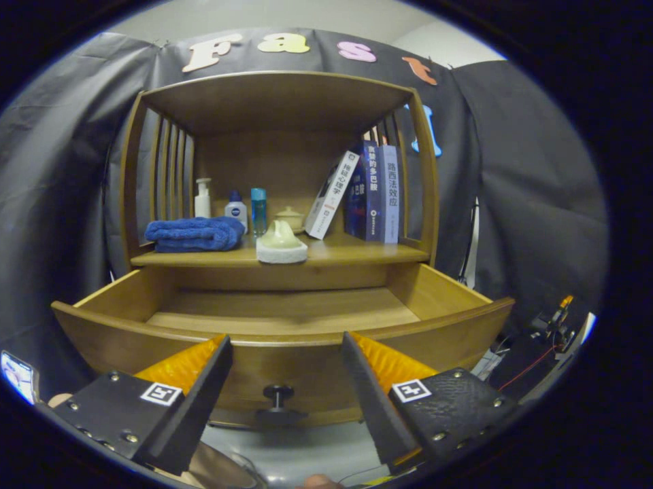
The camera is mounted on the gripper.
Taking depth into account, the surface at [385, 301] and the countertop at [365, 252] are 139 mm apart.
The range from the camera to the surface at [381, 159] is 461 mm.
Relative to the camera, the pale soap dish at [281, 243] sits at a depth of 310 mm.
